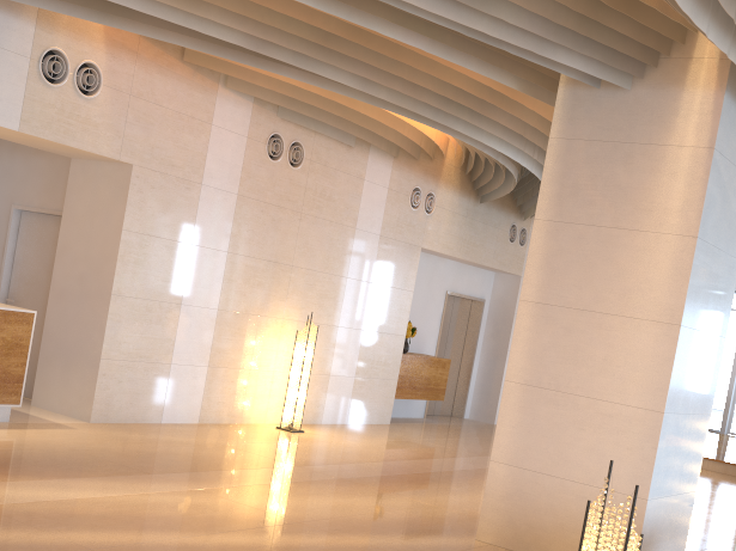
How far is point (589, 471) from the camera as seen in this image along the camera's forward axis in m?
7.64

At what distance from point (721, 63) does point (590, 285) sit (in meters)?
1.77

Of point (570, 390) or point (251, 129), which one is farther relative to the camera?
point (251, 129)

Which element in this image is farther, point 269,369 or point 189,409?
point 269,369

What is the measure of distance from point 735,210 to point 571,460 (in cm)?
230

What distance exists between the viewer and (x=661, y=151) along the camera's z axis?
302 inches

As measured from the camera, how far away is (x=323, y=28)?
8653 mm

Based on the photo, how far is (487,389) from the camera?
18355 millimetres

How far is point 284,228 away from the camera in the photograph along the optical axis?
12.7 m

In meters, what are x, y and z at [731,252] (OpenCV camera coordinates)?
(2.80, -0.17, 8.23)

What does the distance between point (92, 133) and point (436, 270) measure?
7791mm

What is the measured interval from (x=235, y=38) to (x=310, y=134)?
427cm

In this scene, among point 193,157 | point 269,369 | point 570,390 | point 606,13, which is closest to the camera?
point 606,13

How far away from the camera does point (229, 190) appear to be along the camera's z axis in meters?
11.8

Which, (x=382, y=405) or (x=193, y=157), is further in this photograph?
(x=382, y=405)

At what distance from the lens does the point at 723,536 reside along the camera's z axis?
10.4 metres

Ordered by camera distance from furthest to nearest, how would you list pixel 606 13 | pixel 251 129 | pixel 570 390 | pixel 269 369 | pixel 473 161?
1. pixel 473 161
2. pixel 269 369
3. pixel 251 129
4. pixel 570 390
5. pixel 606 13

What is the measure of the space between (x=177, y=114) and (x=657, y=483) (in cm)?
614

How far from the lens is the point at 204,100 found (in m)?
11.3

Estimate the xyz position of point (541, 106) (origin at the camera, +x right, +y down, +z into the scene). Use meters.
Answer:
(1.75, -1.69, 10.85)

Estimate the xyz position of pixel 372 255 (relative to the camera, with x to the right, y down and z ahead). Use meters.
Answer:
(0.06, -0.27, 14.33)

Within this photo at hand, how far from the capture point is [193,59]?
1095 cm

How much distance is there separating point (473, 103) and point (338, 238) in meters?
3.75
